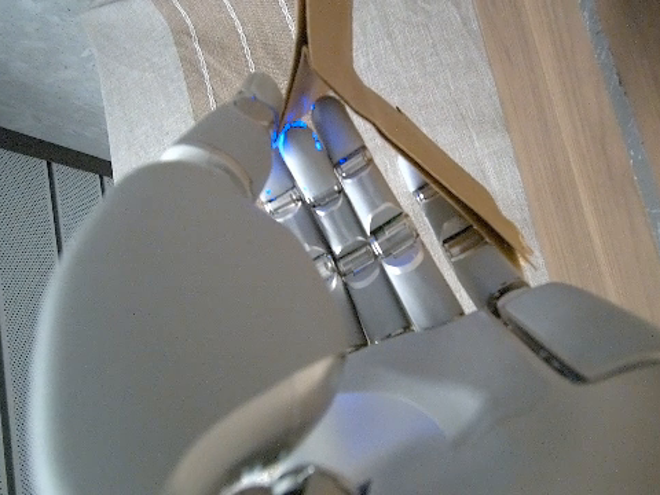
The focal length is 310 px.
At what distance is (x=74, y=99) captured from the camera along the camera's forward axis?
1183 millimetres

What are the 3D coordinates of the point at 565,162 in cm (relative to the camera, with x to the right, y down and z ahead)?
(25.7, -8.4, 31.4)

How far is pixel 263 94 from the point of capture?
104mm

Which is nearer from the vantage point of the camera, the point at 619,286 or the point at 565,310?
the point at 565,310

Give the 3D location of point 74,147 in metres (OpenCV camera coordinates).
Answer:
(-1.105, -0.398, 1.446)

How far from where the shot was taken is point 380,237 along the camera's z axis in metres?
0.109

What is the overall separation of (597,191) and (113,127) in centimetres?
94.6

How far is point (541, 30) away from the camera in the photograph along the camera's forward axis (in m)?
0.306

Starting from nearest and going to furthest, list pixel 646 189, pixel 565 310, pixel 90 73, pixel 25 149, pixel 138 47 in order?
pixel 565 310, pixel 646 189, pixel 138 47, pixel 90 73, pixel 25 149

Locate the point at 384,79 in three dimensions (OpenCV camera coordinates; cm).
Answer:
(10.1, -28.0, 55.4)

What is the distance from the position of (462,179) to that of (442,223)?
1.6cm

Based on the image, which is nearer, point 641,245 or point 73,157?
point 641,245

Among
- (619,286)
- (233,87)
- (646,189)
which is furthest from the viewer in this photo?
(233,87)

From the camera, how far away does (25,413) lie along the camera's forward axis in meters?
1.084

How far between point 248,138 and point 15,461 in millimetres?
1492

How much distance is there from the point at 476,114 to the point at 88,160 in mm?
1663

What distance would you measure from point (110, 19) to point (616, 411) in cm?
110.1

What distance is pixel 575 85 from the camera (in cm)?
26.7

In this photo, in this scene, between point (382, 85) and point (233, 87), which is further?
point (233, 87)

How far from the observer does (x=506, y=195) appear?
0.474m

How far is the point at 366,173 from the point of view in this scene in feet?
0.368

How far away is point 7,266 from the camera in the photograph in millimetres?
1141

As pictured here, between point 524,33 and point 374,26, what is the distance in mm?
299
